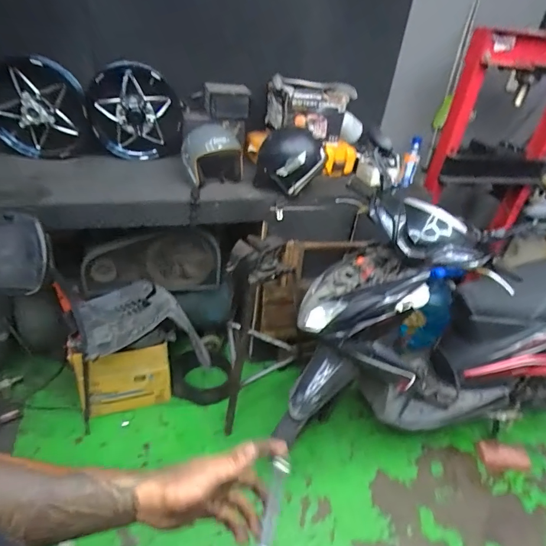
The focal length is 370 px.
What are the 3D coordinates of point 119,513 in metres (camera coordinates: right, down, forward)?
(-0.161, 0.253, 0.395)

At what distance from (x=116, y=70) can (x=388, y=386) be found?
167.7 centimetres

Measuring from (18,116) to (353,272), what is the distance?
145.6cm

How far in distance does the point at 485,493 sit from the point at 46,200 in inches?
81.72

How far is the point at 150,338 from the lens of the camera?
1.587 m

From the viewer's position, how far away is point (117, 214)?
1.394 meters

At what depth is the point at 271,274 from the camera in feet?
4.633

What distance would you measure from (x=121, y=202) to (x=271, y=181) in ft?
1.933

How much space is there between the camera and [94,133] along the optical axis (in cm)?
165.7

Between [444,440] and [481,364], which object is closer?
[481,364]

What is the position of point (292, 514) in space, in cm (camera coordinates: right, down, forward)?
(7.4, 90.5, 140.3)

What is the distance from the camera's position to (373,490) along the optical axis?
1520mm

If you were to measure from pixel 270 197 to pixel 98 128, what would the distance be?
2.734 ft

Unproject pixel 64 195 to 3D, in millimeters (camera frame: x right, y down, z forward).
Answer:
(-782, -291, 1404)

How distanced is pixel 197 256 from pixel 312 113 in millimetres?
835

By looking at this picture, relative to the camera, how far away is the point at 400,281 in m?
1.227

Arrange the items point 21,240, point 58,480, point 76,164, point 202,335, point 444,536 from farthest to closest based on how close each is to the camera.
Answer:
1. point 202,335
2. point 76,164
3. point 444,536
4. point 21,240
5. point 58,480

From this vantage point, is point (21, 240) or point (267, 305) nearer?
point (21, 240)

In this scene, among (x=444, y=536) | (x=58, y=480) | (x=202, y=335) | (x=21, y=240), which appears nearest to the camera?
(x=58, y=480)

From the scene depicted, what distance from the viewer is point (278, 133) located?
1.549m

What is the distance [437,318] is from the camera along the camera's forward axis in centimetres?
207.6

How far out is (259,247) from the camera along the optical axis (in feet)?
4.501
